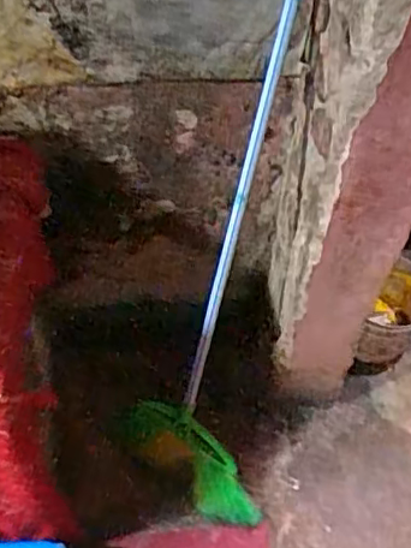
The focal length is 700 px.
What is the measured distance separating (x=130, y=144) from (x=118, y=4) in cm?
27.1

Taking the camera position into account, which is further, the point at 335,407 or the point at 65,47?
the point at 335,407

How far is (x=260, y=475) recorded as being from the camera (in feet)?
4.767

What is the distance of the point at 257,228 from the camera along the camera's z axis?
1374 mm

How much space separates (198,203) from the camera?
4.175 feet

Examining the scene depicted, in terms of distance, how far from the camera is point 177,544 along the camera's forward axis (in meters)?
1.347

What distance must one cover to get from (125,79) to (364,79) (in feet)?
1.307

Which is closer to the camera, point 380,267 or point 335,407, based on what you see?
point 380,267

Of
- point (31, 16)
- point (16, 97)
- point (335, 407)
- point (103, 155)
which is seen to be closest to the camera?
point (31, 16)

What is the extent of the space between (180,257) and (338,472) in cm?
54.4

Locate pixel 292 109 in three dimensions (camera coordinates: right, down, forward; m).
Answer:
(0.139, -0.261, 1.104)

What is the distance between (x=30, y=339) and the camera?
1.278 m

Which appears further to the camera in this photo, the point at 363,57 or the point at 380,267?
the point at 380,267

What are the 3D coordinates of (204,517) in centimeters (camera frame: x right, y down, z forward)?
(-0.1, 48.0, 137.5)

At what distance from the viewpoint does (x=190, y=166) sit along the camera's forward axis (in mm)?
1210

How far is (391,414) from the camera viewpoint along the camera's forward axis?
154.7 centimetres

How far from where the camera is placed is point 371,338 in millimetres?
1579

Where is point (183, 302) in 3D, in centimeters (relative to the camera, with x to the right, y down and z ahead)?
(-4.4, 5.7, 139.9)

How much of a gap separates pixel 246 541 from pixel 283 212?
0.640 m

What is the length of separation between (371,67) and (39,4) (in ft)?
1.515

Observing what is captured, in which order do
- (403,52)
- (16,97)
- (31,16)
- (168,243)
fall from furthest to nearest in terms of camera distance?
(168,243) > (16,97) > (31,16) > (403,52)

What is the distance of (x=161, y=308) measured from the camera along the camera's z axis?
1.403 m

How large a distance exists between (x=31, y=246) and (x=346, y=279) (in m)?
0.549
